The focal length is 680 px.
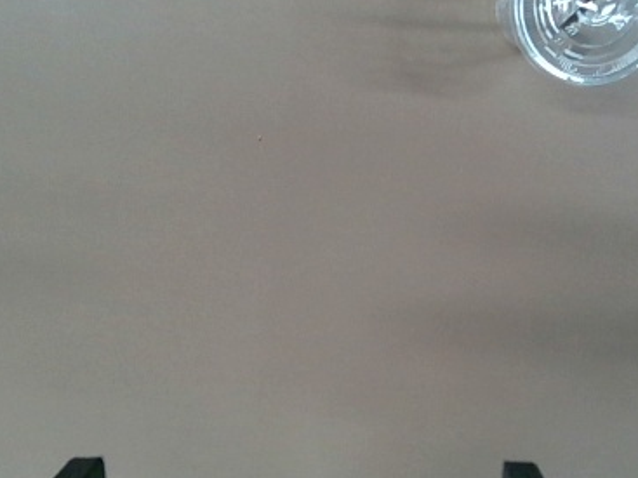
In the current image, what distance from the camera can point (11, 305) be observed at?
616 millimetres

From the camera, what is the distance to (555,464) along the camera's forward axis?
2.120 ft

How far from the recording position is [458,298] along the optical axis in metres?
0.60

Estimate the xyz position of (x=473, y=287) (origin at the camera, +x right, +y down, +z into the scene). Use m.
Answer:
(0.139, 0.044, 0.596)

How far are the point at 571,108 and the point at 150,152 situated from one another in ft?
1.16

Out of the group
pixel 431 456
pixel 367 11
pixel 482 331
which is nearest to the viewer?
pixel 367 11

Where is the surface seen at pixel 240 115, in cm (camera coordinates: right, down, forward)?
(-6.4, -10.2, 55.8)

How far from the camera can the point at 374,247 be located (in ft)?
1.93

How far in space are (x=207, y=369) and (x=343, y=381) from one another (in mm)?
126

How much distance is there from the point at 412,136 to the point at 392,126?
20 millimetres

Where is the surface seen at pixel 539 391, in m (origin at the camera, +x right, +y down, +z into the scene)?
(0.208, 0.144, 0.624)

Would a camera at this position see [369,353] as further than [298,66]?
Yes

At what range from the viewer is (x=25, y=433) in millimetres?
655

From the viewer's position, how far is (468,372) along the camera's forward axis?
2.035ft

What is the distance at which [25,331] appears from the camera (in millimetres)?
623

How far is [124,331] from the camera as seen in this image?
62.0 cm

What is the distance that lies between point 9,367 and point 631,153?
588 mm

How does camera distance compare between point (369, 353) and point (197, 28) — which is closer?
point (197, 28)

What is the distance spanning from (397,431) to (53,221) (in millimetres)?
367

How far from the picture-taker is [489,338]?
61.0cm

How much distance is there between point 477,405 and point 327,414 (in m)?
0.14

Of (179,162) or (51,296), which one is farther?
(51,296)

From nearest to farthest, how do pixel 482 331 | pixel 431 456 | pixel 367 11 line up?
pixel 367 11 → pixel 482 331 → pixel 431 456
